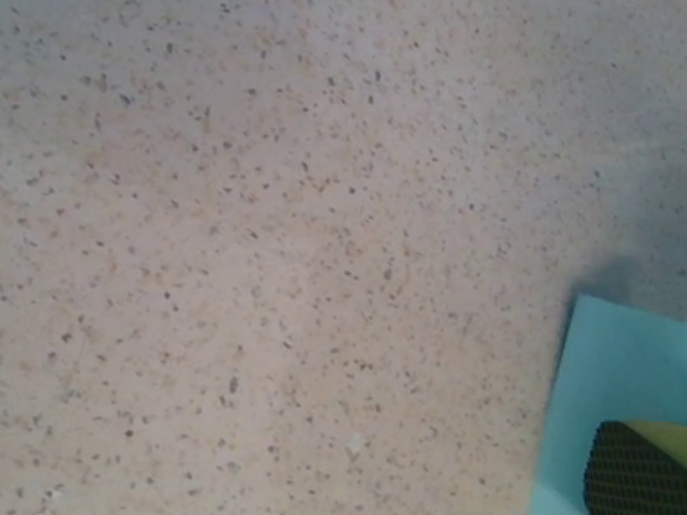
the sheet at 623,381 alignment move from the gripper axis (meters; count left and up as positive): -0.178, -0.162
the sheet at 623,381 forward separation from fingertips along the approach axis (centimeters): 19.3
